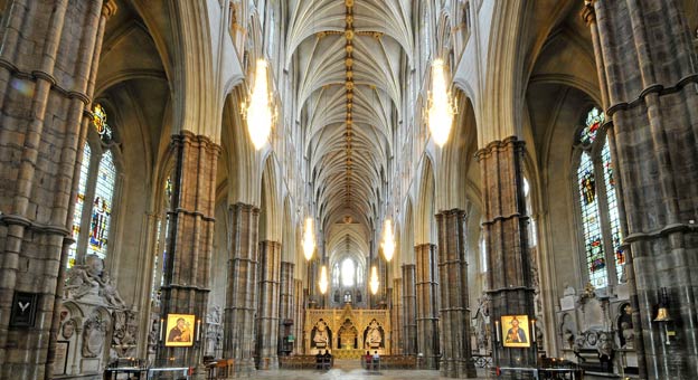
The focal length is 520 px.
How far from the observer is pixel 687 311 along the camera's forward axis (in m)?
7.81

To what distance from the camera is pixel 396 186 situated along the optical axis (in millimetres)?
42625

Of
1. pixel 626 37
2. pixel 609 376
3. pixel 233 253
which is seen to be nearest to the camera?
pixel 626 37

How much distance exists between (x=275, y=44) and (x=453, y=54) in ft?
40.3

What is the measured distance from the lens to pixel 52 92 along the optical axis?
8.91 m

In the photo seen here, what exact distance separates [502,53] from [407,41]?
16243 millimetres

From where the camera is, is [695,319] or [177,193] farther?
[177,193]

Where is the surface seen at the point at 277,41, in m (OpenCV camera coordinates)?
(-4.31, -9.00, 31.39)

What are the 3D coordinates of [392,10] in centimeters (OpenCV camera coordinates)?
(272, -1132, 3259)

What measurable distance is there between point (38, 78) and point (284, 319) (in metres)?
30.1

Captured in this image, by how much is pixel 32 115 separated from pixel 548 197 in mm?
23554

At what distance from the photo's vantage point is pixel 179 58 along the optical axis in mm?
16625

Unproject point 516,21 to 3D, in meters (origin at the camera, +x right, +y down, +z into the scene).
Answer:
(5.33, -5.36, 16.47)

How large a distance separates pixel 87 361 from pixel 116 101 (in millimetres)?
11980

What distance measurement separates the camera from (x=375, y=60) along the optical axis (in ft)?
128

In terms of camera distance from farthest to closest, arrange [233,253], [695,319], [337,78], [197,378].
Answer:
[337,78] → [233,253] → [197,378] → [695,319]

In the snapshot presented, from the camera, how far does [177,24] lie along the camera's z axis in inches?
643

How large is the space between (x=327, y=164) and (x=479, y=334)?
94.8ft

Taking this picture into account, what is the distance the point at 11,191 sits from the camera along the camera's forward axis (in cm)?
809

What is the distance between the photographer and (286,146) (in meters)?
35.2

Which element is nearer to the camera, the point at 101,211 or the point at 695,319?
the point at 695,319

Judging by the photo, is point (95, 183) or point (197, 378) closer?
point (197, 378)

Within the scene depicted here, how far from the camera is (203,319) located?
1605cm
